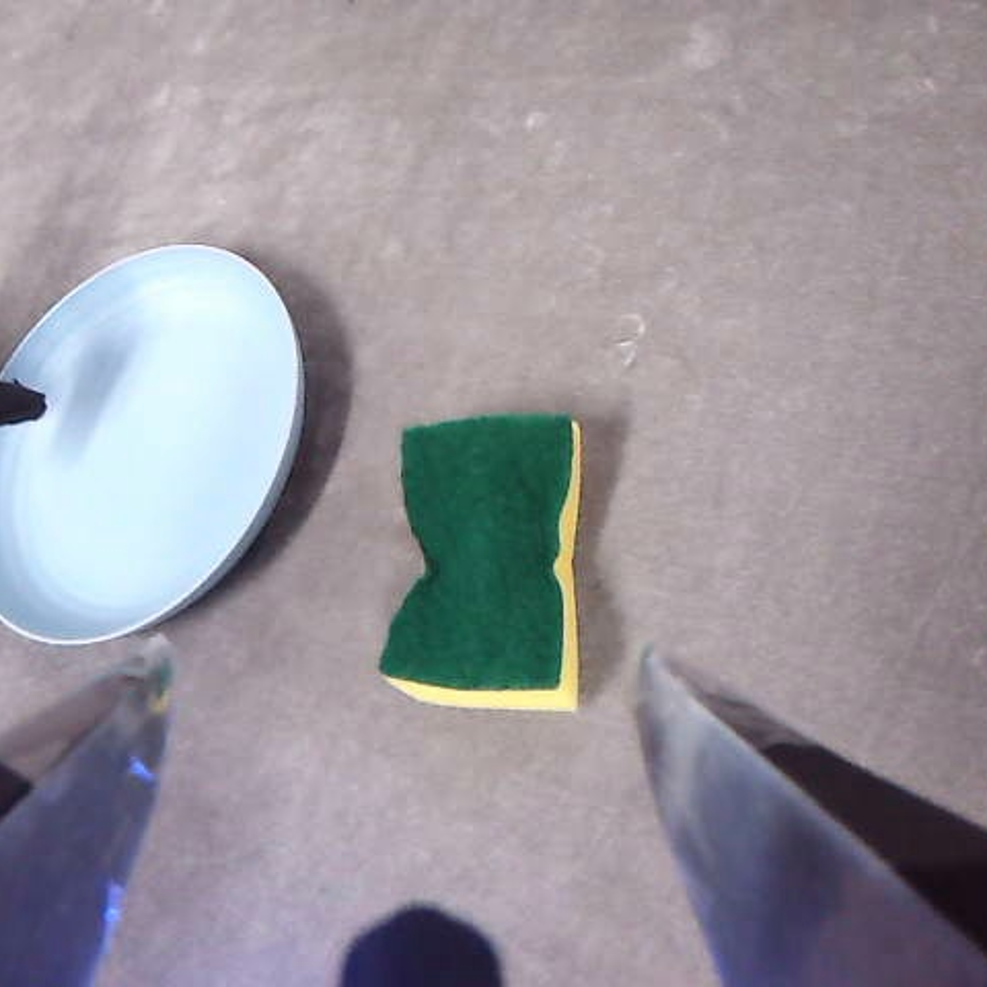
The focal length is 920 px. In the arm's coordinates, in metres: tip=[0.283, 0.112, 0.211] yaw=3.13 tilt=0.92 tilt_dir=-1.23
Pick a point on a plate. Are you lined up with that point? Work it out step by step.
Plate: at (110, 508)
Where the gripper would land, going straight down: (659, 834)
Error right in the image ≈ -0.242 m
Error up in the image ≈ 0.156 m
Image right, in the arm's axes = (cos(yaw), sin(yaw)) = (cos(3.13), sin(3.13)) = (-1.000, 0.012)
Image up, in the arm's axes = (-sin(yaw), cos(yaw)) = (-0.012, -1.000)
Move = error right * image right + error up * image up = -0.242 * (-1.000, 0.012) + 0.156 * (-0.012, -1.000) = (0.240, -0.159) m
New position = tip + move = (0.283, 0.112) + (0.240, -0.159) = (0.523, -0.047) m
Distance to move = sqrt(0.240^2 + (-0.159)^2) = 0.288 m
Lined up (within 0.02 m)? 0.288 >= 0.02, so no
